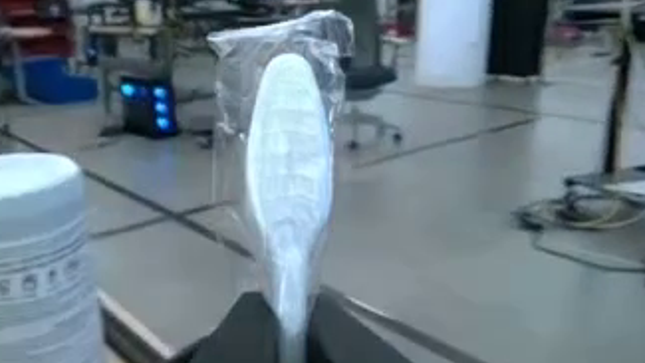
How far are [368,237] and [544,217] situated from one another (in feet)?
2.782

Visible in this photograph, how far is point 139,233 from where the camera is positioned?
3069mm

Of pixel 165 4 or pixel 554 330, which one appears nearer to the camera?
pixel 554 330

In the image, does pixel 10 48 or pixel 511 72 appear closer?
pixel 10 48

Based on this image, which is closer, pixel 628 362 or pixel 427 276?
pixel 628 362

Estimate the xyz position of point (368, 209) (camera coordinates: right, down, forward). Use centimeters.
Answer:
(22.1, 14.5, 338.5)

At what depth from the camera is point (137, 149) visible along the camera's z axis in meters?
4.451

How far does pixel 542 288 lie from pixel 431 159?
1746mm

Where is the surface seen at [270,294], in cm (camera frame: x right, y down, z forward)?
(-0.8, 1.8, 9.9)

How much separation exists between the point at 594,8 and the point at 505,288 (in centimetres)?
144.0

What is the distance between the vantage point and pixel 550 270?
2.730 m

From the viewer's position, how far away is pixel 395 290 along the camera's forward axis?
254.0 cm

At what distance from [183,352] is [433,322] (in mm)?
1889

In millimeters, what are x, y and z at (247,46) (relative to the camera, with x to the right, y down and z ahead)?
(-15, -26, 125)

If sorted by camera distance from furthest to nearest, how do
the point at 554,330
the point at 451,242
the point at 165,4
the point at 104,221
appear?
the point at 165,4 > the point at 104,221 > the point at 451,242 > the point at 554,330

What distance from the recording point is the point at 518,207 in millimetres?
3421

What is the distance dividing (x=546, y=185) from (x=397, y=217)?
0.973 meters

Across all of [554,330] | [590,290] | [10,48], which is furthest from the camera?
[10,48]

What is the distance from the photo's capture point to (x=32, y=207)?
0.369 metres

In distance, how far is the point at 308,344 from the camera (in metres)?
0.086

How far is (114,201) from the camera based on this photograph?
3.492 meters

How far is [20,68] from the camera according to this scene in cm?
536.8

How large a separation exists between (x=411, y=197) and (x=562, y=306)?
4.012 feet
